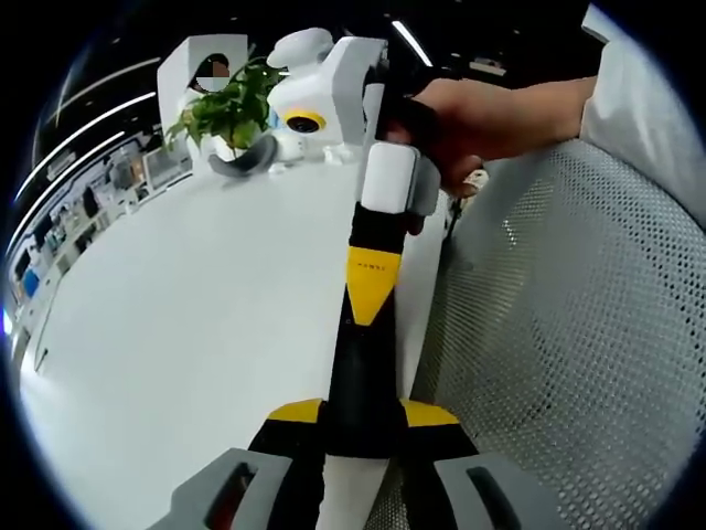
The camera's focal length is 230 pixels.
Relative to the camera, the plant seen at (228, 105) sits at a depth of 36 cm.
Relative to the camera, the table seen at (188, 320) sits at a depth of 17 cm.
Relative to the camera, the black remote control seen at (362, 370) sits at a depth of 12 cm.
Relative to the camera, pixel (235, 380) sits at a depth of 13 cm.
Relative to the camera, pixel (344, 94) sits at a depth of 9 cm.
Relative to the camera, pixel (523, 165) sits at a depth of 13 cm.
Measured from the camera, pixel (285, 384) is 13 cm away.
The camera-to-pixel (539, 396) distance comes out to 8 cm.
